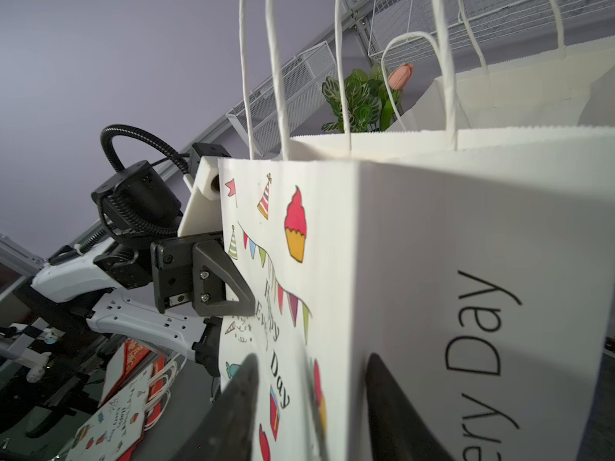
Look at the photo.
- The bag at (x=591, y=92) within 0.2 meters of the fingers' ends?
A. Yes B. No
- B. No
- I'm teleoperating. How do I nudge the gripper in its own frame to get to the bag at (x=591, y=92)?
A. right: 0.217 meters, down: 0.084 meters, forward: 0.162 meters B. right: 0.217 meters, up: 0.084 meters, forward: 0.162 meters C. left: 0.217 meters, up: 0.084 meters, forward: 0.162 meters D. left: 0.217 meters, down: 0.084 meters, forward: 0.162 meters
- B. right: 0.217 meters, up: 0.084 meters, forward: 0.162 meters
